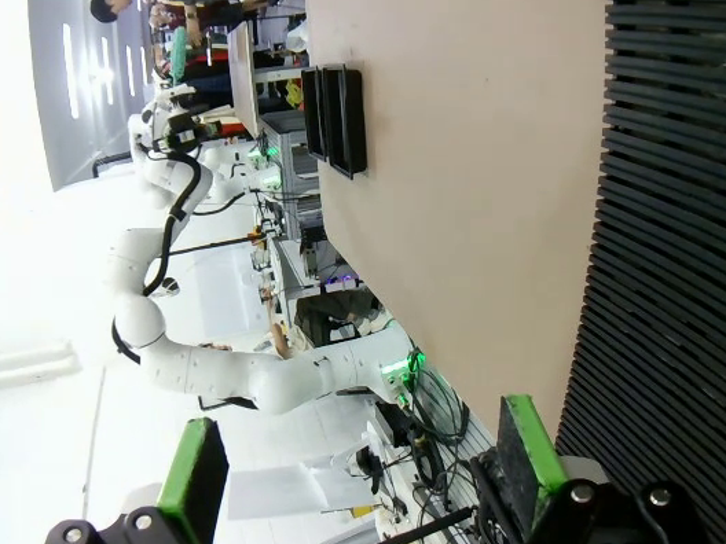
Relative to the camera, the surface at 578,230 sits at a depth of 35.4 centimetres.
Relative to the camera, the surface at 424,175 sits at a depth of 60.5 centimetres.
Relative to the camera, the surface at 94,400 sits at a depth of 377.6 centimetres.
